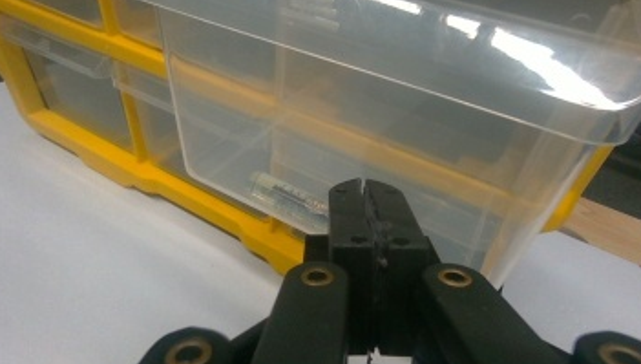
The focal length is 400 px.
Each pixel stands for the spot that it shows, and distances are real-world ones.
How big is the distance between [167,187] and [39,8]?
0.459ft

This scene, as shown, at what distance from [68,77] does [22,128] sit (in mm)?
108

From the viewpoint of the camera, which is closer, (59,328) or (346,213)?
(346,213)

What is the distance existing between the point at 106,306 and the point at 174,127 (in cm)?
11.7

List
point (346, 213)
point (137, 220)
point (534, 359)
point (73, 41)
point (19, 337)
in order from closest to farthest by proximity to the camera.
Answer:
point (534, 359) → point (346, 213) → point (19, 337) → point (73, 41) → point (137, 220)

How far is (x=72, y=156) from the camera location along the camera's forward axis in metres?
0.334

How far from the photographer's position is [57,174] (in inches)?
12.43

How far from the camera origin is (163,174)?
0.291m

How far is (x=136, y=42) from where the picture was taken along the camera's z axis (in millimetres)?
234

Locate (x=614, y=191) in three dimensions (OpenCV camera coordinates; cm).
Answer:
(104.1, 3.3, 138.9)

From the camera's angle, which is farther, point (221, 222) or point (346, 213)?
point (221, 222)

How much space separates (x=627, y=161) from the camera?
1.513 m

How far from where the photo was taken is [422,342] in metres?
0.074

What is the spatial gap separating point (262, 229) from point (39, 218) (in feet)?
0.531

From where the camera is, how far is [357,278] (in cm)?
8.0

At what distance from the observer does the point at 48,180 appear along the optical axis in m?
0.310

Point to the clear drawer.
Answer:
(393, 112)

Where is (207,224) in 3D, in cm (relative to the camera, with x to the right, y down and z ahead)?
(-8.3, 3.1, 29.0)
